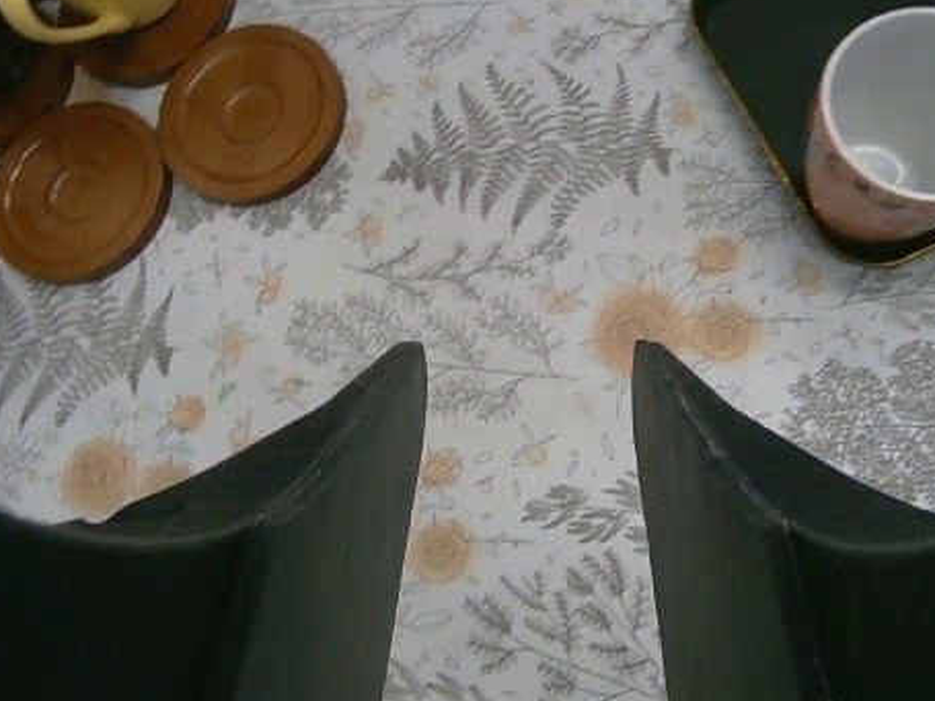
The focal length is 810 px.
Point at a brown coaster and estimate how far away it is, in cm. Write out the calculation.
Pixel: (79, 186)
Edge pixels: (10, 263), (146, 126)
Span in the image = √((146 − 10)² + (263 − 126)²) = 193 px
True span ≈ 10.7 cm
Depth = focal length × true span / span in the image = 810 × 10.7 / 193 = 44.9 cm
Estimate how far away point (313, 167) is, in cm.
44.2
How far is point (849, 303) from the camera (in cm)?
39.1
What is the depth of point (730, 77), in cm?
42.9
